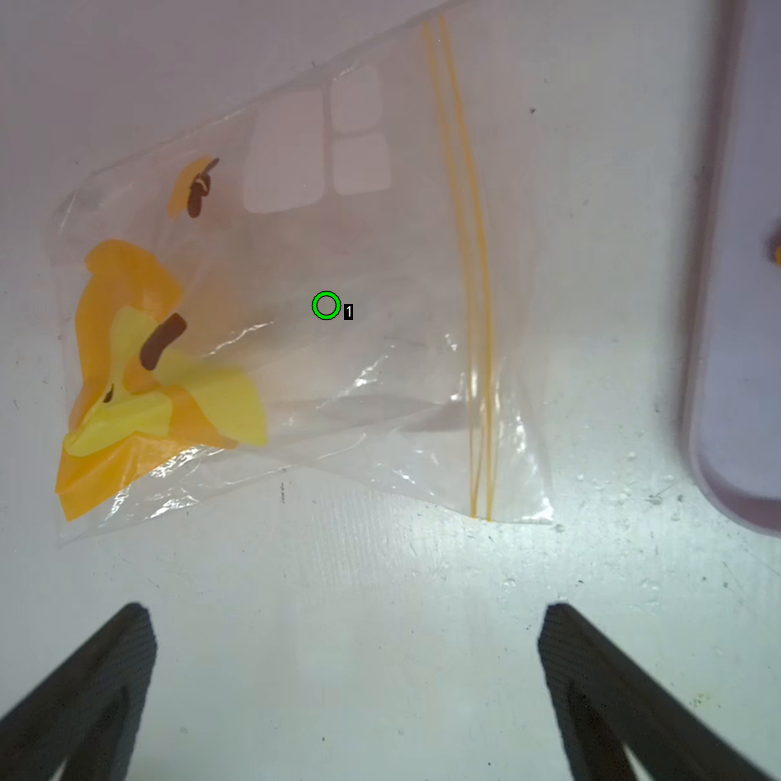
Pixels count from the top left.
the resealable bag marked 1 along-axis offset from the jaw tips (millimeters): 127
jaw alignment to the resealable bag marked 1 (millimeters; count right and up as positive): -8, 29
